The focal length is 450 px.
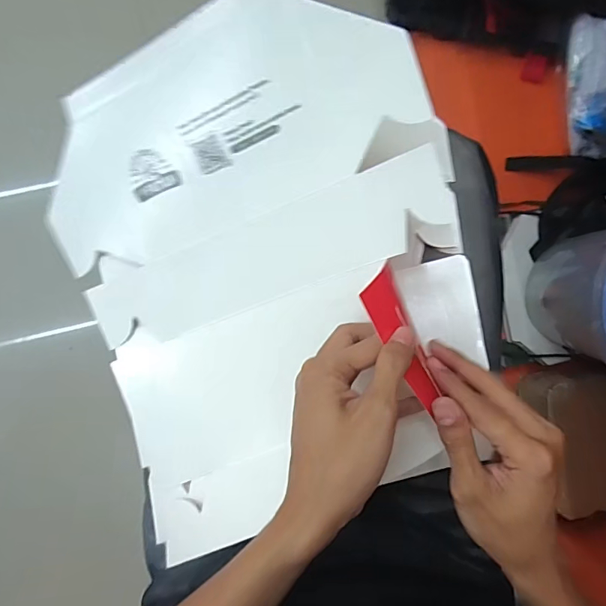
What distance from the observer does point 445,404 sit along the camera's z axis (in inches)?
10.68

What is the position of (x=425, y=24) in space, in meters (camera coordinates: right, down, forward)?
(0.215, -0.482, 0.810)

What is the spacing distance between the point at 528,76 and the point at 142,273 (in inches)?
32.51

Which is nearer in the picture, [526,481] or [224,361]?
[526,481]

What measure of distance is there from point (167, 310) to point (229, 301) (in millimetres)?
49

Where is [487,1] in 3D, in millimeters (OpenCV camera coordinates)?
(319, -516, 798)

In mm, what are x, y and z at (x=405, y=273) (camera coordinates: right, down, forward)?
(85, -23, 371)

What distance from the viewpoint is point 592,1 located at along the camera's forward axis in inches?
30.21

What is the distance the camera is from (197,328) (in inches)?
14.46

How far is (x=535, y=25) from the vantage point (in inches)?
32.05

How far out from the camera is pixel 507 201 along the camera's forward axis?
834mm

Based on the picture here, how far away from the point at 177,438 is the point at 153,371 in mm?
56

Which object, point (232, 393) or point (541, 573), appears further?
point (232, 393)

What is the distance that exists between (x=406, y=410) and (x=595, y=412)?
677 millimetres

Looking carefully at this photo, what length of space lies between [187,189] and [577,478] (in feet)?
2.706

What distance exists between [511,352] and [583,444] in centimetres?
20.5

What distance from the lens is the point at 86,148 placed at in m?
0.346

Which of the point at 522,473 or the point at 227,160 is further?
the point at 227,160

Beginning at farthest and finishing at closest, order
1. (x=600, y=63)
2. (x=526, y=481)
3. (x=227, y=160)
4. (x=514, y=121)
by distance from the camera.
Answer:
(x=514, y=121), (x=600, y=63), (x=227, y=160), (x=526, y=481)

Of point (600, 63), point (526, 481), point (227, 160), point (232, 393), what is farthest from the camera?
point (600, 63)

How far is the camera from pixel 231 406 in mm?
361

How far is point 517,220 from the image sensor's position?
2.687 feet

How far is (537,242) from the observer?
0.796m
